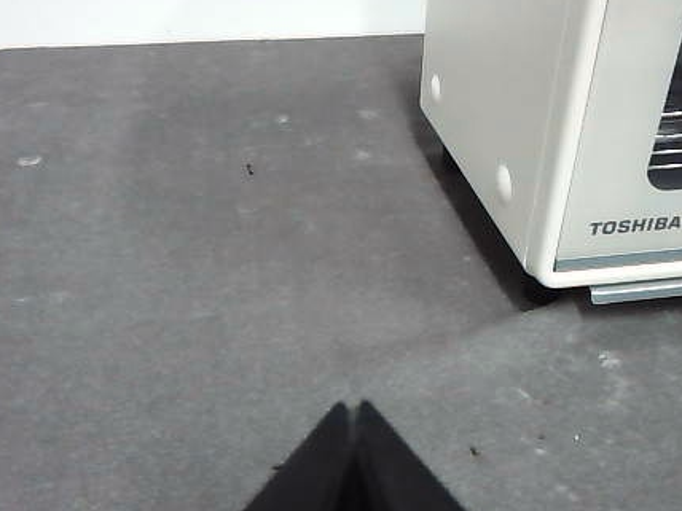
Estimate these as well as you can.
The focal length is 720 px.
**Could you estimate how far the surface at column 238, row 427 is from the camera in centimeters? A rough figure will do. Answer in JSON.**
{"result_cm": 28}

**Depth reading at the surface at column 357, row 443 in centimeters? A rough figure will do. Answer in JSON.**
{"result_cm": 10}

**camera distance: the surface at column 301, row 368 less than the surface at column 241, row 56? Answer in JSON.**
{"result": true}

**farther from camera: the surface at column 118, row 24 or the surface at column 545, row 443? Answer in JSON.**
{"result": "surface at column 118, row 24"}

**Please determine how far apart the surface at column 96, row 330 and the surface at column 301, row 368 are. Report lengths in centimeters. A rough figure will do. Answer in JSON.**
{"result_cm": 10}

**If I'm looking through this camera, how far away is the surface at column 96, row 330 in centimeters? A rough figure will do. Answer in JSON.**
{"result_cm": 33}

